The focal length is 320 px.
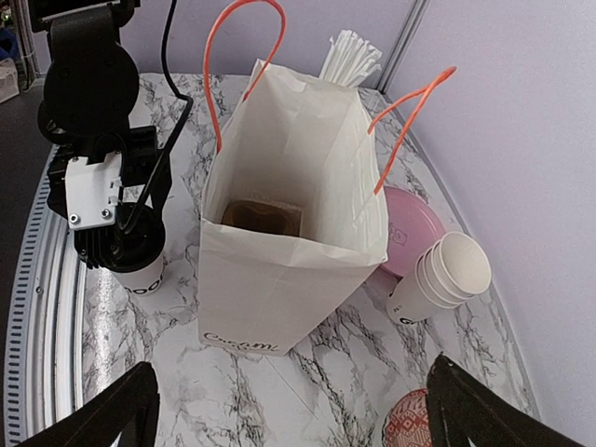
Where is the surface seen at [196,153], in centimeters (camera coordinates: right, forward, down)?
(-17.6, 57.3, -12.7)

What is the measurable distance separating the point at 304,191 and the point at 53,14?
362mm

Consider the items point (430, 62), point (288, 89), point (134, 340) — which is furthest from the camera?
point (430, 62)

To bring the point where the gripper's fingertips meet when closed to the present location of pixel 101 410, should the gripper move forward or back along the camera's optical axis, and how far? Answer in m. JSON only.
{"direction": "back", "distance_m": 0.032}

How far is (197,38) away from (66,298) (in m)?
0.67

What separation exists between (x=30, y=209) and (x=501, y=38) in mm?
961

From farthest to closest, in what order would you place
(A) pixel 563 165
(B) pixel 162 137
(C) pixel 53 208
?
(B) pixel 162 137, (A) pixel 563 165, (C) pixel 53 208

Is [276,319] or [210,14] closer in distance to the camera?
[276,319]

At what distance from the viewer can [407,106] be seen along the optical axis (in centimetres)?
83.4

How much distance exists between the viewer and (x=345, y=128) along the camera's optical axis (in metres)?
0.33

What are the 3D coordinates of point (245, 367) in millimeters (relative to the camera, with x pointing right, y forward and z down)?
(-57, 379, 186)

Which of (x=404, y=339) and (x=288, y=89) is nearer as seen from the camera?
(x=288, y=89)

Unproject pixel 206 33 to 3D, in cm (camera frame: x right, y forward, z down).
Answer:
(-21.2, 69.7, -47.2)

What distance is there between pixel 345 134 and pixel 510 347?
512 millimetres

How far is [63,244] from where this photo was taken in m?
0.41

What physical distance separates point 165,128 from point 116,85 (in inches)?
18.98

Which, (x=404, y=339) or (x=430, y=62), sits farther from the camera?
(x=430, y=62)

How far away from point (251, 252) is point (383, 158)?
579 mm

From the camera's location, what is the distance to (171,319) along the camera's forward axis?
15.41 inches

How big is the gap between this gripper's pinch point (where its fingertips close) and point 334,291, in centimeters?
13.3

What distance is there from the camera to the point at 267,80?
1.013 ft

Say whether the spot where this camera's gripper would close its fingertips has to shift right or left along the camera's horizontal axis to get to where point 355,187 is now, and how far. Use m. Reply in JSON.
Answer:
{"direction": "right", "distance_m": 0.056}

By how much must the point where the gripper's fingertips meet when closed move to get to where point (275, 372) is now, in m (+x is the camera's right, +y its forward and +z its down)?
(-0.021, 0.290, 0.143)

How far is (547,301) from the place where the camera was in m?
0.45

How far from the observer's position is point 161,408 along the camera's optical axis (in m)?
0.32

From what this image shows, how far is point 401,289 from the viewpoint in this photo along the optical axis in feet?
1.40

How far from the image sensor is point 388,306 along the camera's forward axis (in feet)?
1.52
